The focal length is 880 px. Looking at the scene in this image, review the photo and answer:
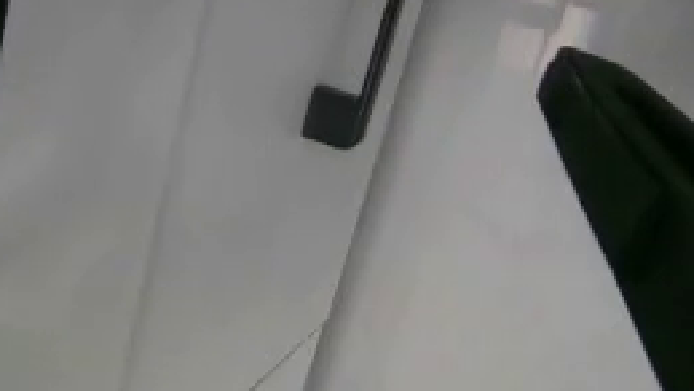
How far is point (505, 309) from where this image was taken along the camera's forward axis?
521 mm

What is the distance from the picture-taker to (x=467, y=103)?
0.488 metres

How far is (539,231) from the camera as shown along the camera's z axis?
1.655 ft

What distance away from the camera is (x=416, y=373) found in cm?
54.5

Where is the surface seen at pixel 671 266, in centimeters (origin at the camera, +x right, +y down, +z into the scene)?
(3.6, 0.8, 11.1)

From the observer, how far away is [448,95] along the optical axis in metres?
0.493

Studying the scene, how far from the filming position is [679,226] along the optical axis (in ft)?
0.357

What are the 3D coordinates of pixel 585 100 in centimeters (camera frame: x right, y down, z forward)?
(3.1, -1.3, 12.7)

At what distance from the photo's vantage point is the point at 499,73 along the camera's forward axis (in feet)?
1.583

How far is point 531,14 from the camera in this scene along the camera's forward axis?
0.472 m

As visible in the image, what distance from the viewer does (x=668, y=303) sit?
112 mm
